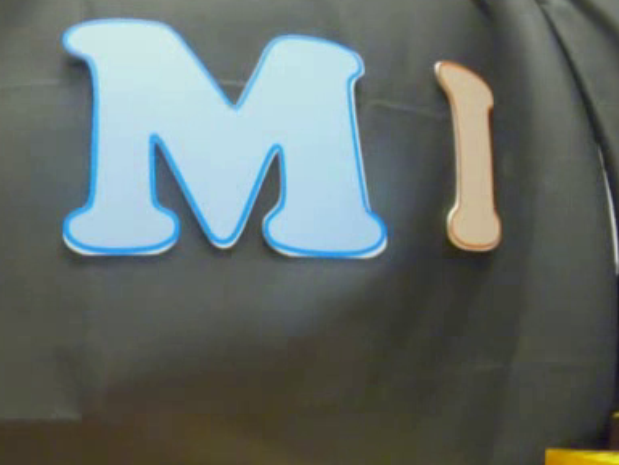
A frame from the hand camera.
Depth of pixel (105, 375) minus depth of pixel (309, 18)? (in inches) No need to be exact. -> -9 inches.
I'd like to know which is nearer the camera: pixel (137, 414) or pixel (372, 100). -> Pixel (137, 414).
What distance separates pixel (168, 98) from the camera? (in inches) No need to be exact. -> 21 inches.
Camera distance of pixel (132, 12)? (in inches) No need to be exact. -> 21 inches.
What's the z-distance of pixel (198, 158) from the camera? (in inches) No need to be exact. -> 21 inches.
